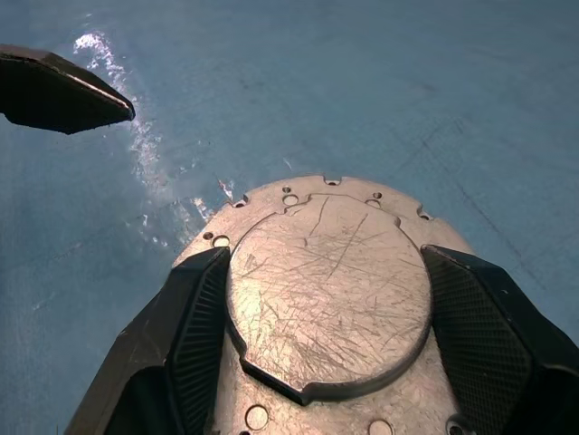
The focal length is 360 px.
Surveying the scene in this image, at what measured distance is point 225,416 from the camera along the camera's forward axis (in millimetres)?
78

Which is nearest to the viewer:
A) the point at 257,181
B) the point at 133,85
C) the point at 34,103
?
the point at 34,103

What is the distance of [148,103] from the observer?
223mm

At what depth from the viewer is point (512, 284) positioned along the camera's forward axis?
77 mm

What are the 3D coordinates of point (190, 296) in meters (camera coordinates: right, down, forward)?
(-0.021, 0.017, 0.077)

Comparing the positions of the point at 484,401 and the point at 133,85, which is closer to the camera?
the point at 484,401

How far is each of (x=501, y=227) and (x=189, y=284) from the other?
0.471 ft

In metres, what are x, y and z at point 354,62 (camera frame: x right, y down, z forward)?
(0.047, -0.107, 0.246)

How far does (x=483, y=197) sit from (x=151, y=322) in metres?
0.16

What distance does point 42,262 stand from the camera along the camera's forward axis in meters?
0.15

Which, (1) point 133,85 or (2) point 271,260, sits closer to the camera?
(2) point 271,260

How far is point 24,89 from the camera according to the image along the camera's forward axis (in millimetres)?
118

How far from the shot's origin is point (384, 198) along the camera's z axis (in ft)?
0.40

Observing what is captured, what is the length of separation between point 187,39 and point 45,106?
177 millimetres

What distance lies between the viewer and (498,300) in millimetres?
72

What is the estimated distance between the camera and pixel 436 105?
0.706 feet

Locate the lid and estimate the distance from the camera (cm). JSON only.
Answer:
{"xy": [326, 290], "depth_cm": 9.4}

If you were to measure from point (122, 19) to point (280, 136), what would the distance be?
0.650 feet
